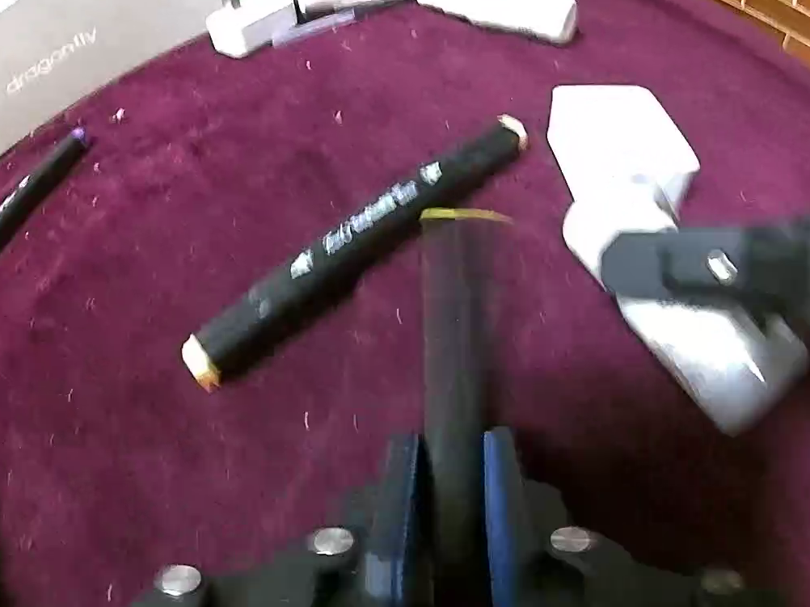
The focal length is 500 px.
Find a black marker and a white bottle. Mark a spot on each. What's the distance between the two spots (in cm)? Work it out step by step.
Black marker: pixel (345, 250), depth ≈ 15.0 cm
White bottle: pixel (512, 6), depth ≈ 23.5 cm
Difference across the image ≈ 16.9 cm
Depth difference = 23.5 - 15.0 = 8.5 cm
Straight-line distance = sqrt(difference across the image^2 + depth difference^2) = sqrt(16.9^2 + 8.5^2) = 18.9 cm
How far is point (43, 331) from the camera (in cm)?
15.6
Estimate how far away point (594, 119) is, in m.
0.17
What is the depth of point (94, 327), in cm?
15.6
